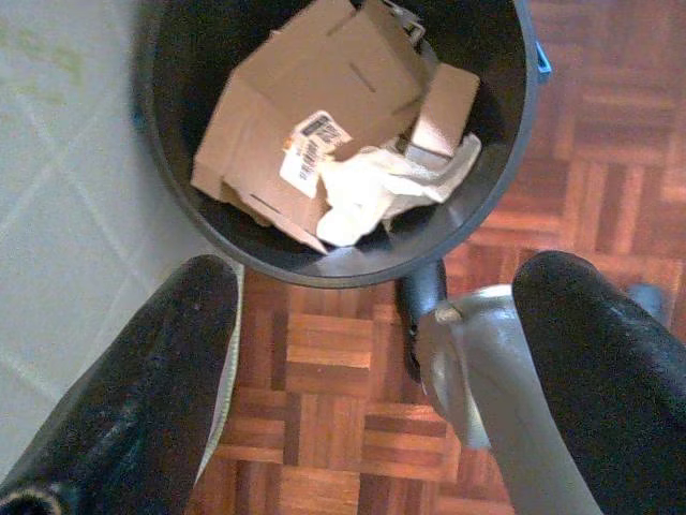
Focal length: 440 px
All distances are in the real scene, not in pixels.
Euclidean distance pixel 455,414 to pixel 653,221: 50.0 cm
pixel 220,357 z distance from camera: 9.2 cm
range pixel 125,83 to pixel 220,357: 31.4 cm
